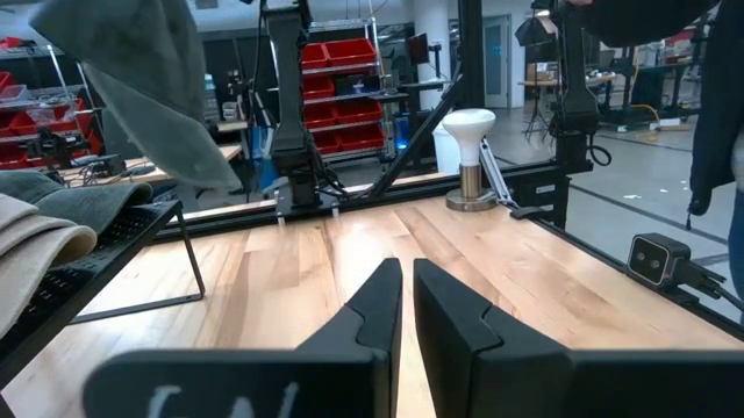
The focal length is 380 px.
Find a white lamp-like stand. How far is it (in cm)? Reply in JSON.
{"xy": [469, 122], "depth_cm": 64.2}
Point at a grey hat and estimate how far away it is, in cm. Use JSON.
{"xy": [86, 204], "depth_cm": 34.6}
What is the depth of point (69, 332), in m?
0.46
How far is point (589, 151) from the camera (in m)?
0.88
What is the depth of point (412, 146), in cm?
78.7
